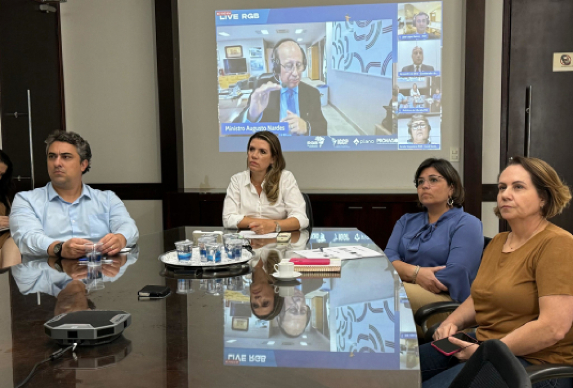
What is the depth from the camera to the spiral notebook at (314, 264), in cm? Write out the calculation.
Edges: (288, 261), (341, 262)
Physical size parallel to the image plane ≈ 20.7 cm
Size in pixels = √((341 - 288)² + (262 - 261)²) = 53 px
Focal length ≈ 530 px
Distance = focal length · physical size / size in pixels = 530 · 20.7 / 53 = 207.0 cm
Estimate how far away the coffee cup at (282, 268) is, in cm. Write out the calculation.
Edges: (274, 265), (294, 265)
Physical size parallel to the image plane ≈ 7.3 cm
Size in pixels = 294 - 274 = 20 px
Distance = focal length · physical size / size in pixels = 530 · 7.3 / 20 = 193.4 cm
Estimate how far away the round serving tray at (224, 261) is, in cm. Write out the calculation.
Edges: (159, 257), (250, 259)
Physical size parallel to the image plane ≈ 37.3 cm
Size in pixels = √((250 - 159)² + (259 - 257)²) = 91 px
Distance = focal length · physical size / size in pixels = 530 · 37.3 / 91 = 217.2 cm
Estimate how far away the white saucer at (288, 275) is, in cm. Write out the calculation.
Edges: (272, 275), (301, 274)
Physical size parallel to the image plane ≈ 10.6 cm
Size in pixels = √((301 - 272)² + (275 - 274)²) = 29 px
Distance = focal length · physical size / size in pixels = 530 · 10.6 / 29 = 193.7 cm
